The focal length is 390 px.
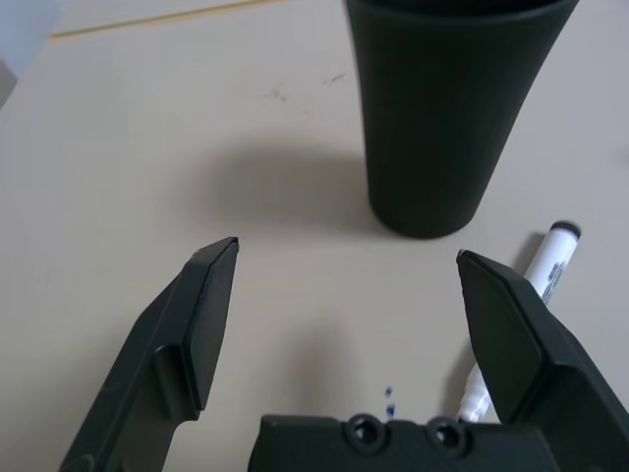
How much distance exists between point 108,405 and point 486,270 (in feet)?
0.309

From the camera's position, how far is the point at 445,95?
148mm

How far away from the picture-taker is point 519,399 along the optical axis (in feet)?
0.280

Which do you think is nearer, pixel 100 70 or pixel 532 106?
pixel 532 106

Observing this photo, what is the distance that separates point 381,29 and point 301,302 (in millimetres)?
148

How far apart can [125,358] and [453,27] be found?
13.1cm

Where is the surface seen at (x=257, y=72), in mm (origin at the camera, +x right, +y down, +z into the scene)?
(-57, -164, 383)

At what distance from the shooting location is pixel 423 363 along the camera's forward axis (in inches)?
7.63

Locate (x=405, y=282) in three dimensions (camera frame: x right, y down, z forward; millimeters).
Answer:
(52, 26, 222)

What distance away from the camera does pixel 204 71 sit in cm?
40.5

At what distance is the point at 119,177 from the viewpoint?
32.5 cm

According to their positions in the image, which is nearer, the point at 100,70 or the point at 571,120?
the point at 571,120

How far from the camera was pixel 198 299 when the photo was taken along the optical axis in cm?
9.0

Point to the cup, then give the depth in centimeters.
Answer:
[442, 118], 15.7 centimeters

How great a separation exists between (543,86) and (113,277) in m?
0.345

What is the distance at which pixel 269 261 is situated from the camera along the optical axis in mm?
249

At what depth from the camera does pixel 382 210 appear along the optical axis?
23.5cm

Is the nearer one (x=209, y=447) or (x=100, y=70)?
(x=209, y=447)
